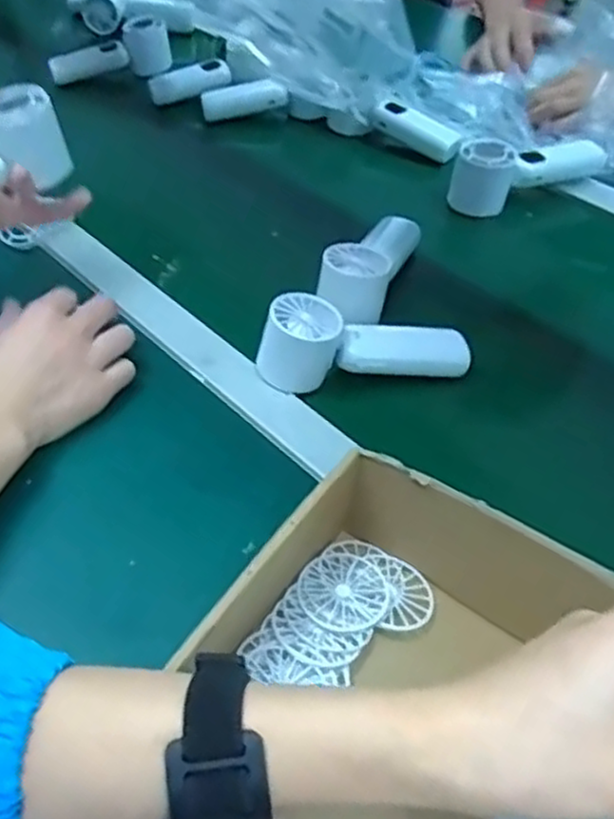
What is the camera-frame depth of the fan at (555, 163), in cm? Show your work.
Edges: (452, 168), (601, 170)
True size across the line of sight ~ 14.9 cm
Size in the image = sqrt((601 - 452)**2 + (170 - 168)**2) = 149 px
Focal length ~ 730 px
Distance = focal length * true size / size in the image = 730 * 14.9 / 149 = 73.0 cm
